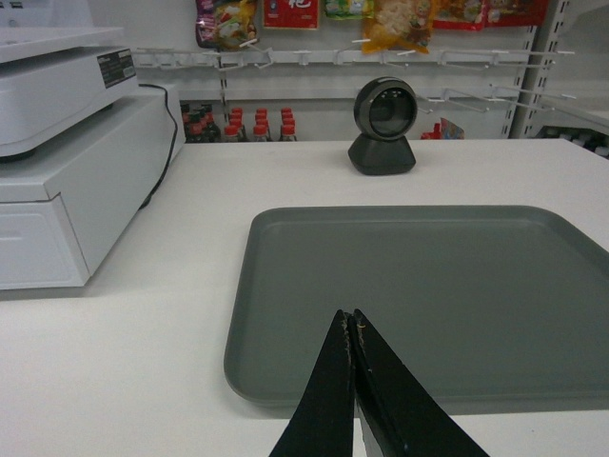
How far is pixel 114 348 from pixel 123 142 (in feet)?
0.78

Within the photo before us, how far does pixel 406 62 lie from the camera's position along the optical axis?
1113mm

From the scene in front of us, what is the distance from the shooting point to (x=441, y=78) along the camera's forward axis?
114.8cm

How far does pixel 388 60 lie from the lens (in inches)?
43.29

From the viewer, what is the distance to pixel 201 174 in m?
0.59

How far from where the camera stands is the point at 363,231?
435 mm

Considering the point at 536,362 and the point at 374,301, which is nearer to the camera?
the point at 536,362

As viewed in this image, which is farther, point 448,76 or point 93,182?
point 448,76

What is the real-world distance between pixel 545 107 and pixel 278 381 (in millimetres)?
1283

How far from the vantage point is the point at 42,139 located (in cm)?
30.3

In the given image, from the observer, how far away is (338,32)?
1070 mm

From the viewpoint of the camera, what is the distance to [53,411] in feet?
0.80

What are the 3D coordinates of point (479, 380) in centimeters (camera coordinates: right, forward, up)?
(11.7, 26.6, -10.1)

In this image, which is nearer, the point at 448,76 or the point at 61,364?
the point at 61,364

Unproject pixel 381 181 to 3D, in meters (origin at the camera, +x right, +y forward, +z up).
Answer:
(0.103, 0.571, 0.081)

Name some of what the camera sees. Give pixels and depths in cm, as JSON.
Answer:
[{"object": "white cash register", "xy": [57, 162], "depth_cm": 31.7}, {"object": "silver tray", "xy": [428, 295], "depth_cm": 34.3}]

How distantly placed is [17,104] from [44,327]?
17.4cm

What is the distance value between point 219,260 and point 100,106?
20.4 centimetres
